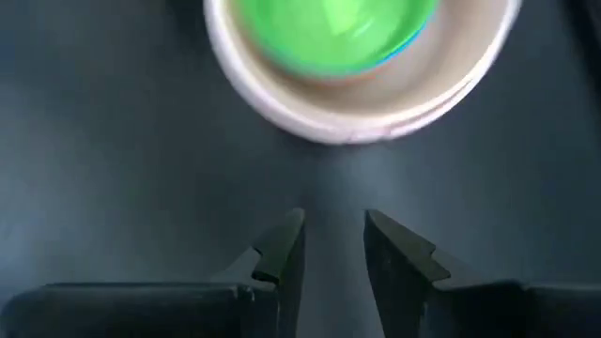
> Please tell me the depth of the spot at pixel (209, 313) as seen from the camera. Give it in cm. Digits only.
3.5
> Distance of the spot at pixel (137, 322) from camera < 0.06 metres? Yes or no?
yes
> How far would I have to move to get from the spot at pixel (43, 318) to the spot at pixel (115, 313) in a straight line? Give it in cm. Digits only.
0.9
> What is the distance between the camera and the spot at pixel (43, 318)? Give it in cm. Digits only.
3.6
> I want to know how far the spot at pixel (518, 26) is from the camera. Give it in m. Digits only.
0.251
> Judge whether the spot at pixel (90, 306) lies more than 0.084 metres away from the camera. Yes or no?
no
